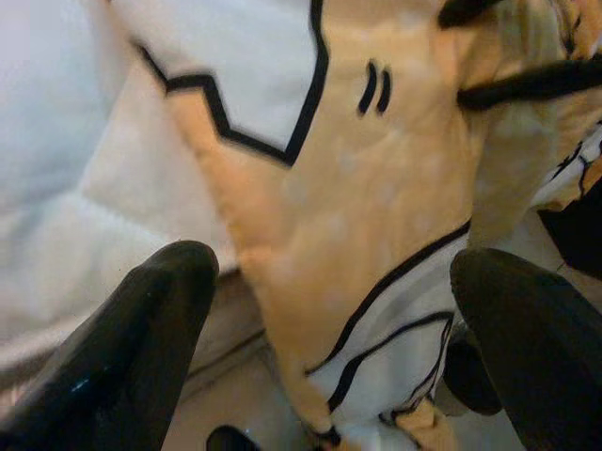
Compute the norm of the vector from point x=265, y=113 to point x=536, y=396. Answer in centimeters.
I'd say 11.2 cm.
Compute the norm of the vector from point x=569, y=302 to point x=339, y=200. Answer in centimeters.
I'd say 9.2 cm.
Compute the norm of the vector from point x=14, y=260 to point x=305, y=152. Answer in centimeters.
I'd say 10.4 cm.
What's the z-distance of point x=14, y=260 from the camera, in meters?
0.122 m or so.
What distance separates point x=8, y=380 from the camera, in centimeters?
Estimated at 12.9 cm.
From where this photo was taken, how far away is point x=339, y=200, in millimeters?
I'd say 150 mm.
